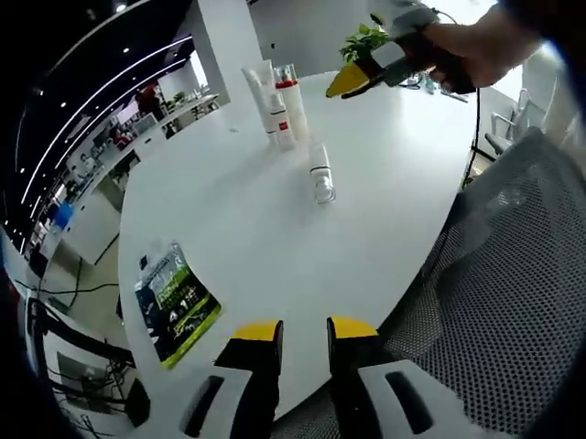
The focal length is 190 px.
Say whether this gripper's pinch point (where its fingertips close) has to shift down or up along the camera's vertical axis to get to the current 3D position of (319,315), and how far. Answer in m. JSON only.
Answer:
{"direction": "down", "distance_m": 0.028}

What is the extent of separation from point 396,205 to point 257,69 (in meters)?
0.329

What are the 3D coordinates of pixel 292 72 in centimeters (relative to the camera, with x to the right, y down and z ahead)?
(-1.9, -31.3, 28.7)

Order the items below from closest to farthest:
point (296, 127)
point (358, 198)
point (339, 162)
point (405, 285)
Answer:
1. point (405, 285)
2. point (358, 198)
3. point (339, 162)
4. point (296, 127)

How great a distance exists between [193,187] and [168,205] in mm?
68

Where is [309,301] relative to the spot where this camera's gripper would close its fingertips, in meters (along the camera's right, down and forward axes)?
(0.009, 0.016, 0.051)

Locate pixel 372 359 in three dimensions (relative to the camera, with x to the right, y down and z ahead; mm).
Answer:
(29, 54, 65)

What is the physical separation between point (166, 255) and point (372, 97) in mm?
744

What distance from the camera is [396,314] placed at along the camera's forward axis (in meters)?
0.155

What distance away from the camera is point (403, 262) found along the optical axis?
0.591 feet

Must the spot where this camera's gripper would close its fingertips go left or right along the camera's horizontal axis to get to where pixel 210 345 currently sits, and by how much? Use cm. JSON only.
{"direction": "left", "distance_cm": 9.3}

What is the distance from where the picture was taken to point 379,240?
20.1cm

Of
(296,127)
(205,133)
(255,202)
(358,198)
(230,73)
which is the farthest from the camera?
(230,73)

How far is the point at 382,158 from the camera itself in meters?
0.290

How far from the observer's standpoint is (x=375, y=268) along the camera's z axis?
7.18 inches

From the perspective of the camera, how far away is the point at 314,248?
0.211 meters

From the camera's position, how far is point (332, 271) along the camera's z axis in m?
0.191

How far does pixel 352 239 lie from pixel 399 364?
0.160 meters

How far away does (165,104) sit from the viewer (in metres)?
3.029

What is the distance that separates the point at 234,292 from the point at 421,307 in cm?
19.6

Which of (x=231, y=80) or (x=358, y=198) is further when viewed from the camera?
(x=231, y=80)

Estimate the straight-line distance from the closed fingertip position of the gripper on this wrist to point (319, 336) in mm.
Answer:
55

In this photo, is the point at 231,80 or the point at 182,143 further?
the point at 231,80

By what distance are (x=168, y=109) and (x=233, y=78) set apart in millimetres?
2727

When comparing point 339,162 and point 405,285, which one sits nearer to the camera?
point 405,285

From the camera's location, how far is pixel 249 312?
17.8 centimetres

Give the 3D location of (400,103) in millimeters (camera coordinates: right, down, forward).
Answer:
(323, -419, 473)
